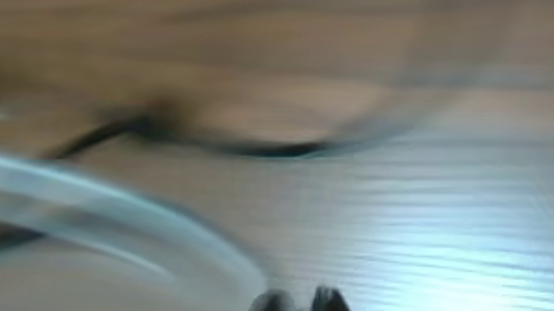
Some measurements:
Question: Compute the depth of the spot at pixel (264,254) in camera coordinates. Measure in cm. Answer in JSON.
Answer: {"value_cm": 26.0}

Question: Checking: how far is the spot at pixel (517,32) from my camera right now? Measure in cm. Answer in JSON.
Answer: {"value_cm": 19.0}

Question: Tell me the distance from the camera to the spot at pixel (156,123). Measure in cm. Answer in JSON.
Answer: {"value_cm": 26.9}

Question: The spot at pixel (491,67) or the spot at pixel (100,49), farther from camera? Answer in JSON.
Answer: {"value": "spot at pixel (100,49)"}

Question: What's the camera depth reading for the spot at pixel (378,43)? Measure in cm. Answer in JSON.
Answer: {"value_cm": 21.2}

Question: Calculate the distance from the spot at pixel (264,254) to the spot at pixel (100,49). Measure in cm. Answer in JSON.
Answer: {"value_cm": 11.8}

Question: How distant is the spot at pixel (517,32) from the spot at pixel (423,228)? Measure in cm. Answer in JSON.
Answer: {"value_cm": 7.8}

